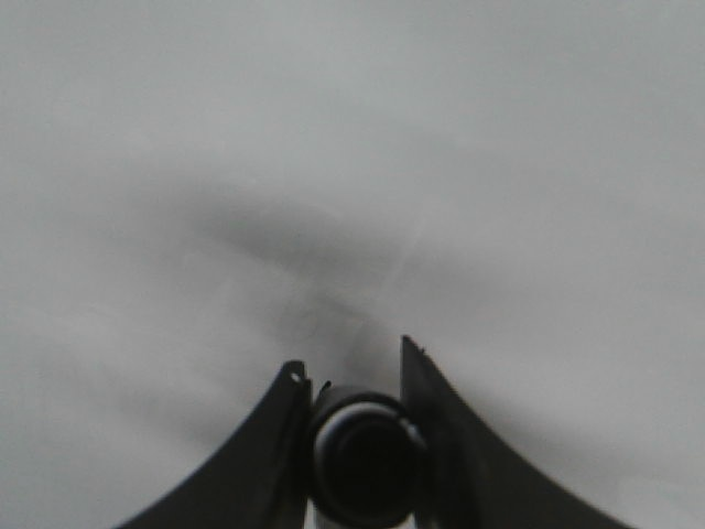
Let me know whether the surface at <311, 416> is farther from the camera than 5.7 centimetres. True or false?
True
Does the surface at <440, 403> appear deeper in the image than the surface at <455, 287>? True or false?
False
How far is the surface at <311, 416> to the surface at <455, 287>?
roughly 13 centimetres
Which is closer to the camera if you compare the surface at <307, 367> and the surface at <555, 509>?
The surface at <555, 509> is closest.
